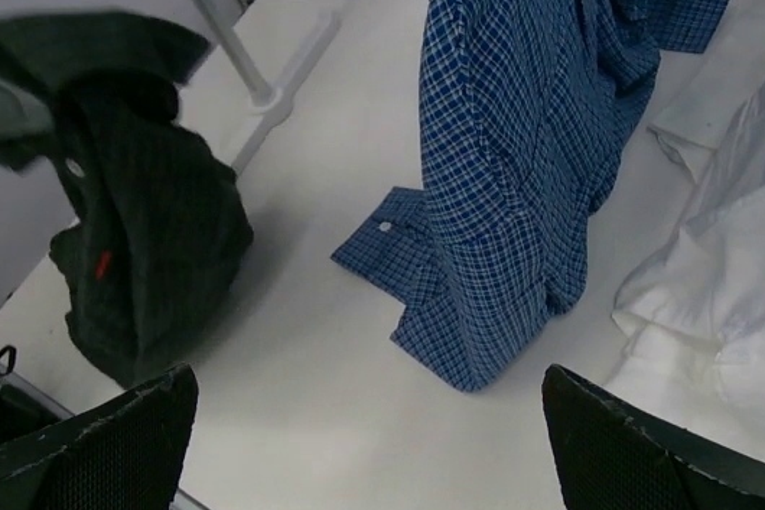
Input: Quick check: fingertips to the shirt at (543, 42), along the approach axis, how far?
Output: 0.227 m or so.
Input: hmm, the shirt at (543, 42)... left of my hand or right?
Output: Right.
